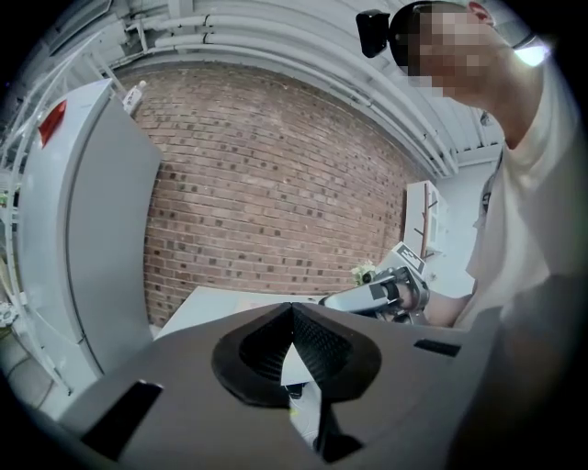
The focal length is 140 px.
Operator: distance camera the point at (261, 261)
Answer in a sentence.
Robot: The point at (261, 261) has a depth from the camera of 855 mm.
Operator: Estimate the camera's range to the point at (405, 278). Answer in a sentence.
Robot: From where the picture was taken, the point at (405, 278) is about 148 mm away.
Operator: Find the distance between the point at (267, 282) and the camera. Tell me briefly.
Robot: The depth of the point at (267, 282) is 874 mm.
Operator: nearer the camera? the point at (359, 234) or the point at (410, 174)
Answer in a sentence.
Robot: Of the two, the point at (359, 234) and the point at (410, 174), the one nearest the camera is the point at (359, 234).
